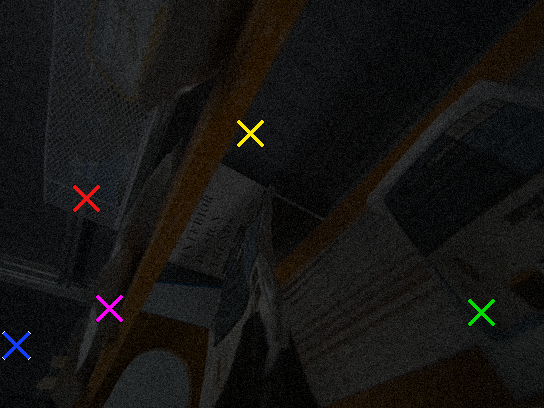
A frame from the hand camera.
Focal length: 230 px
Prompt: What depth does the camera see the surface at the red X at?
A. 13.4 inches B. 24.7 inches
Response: A.

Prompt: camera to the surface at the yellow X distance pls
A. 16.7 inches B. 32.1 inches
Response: A.

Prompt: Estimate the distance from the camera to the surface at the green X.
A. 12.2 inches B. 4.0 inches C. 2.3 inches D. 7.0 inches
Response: B.

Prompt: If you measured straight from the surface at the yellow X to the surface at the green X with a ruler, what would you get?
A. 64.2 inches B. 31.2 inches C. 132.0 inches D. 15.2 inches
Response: D.

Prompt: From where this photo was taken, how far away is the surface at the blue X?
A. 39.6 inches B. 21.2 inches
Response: B.

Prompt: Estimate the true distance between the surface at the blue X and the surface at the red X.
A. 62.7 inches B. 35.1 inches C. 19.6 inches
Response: C.

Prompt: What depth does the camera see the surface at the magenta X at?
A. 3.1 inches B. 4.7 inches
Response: B.

